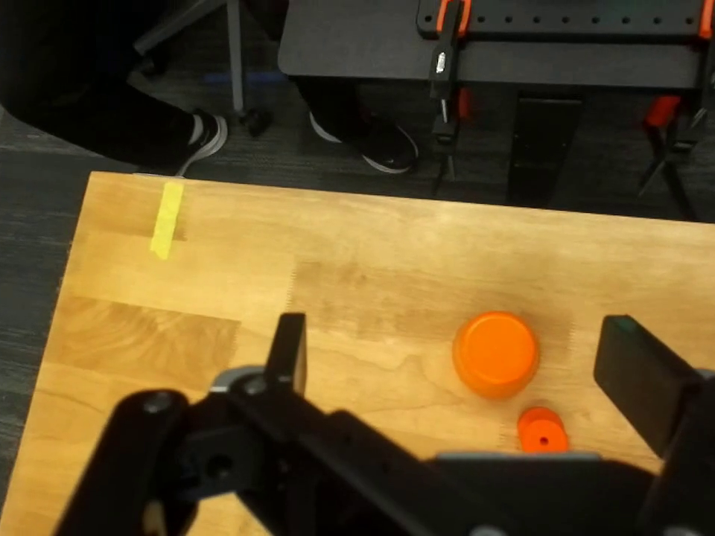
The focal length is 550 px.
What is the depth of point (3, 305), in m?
1.62
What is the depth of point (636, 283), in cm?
48.4
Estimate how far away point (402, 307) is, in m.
0.53
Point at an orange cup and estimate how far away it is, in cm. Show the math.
Position in the image: (497, 347)
Edges: (458, 374), (533, 336)
Apparent span = sqrt((533 - 458)^2 + (374 - 336)^2) = 84 px
True span: about 6.9 cm
Depth = focal length * true span / apparent span = 550 * 6.9 / 84 = 45.2 cm
